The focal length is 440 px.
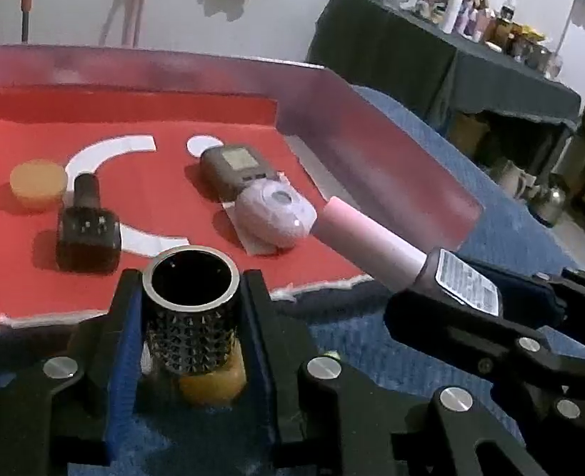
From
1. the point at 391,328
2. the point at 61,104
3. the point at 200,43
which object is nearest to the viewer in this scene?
the point at 391,328

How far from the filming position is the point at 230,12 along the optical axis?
1444mm

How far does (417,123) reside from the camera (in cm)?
58.8

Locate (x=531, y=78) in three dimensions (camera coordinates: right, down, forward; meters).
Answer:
(0.973, -0.558, 1.472)

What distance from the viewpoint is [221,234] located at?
0.919 ft

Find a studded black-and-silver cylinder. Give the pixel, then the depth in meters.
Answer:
(189,319), 0.107 meters

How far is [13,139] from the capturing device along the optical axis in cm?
27.2

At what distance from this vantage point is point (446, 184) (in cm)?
30.1

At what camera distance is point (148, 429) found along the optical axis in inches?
6.72

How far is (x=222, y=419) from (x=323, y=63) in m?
1.685

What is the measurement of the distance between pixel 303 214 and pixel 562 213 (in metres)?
2.724

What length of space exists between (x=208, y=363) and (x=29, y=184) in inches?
7.18

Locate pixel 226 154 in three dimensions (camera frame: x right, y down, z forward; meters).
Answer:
(-0.048, -0.061, 0.317)

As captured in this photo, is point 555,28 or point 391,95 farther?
point 555,28

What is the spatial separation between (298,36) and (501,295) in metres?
1.695

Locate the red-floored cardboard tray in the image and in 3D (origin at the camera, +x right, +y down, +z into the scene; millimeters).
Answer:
[393,136], at (83, -77, 342)

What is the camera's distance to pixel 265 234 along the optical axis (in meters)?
0.275

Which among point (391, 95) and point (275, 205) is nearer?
point (275, 205)

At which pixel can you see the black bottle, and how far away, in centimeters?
(87, 231), 21.0 centimeters

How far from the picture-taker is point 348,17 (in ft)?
5.003
